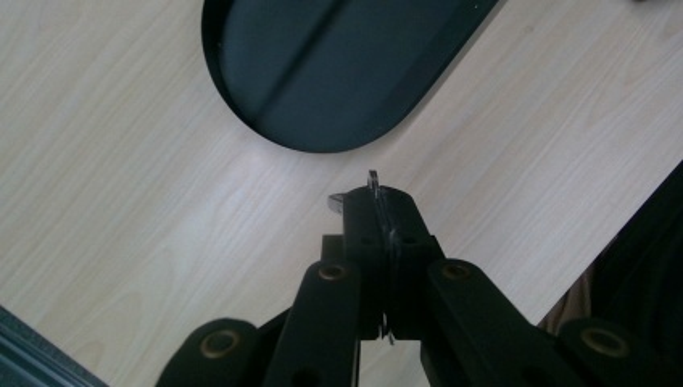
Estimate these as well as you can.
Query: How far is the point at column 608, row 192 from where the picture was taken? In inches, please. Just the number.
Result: 10.2
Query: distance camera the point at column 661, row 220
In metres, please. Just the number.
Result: 0.291
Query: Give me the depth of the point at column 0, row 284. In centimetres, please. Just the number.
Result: 25.8
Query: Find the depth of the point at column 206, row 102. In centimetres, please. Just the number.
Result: 25.0
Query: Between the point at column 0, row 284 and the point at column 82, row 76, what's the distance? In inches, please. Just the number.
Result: 6.5
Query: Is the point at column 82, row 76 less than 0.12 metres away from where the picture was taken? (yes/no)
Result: no
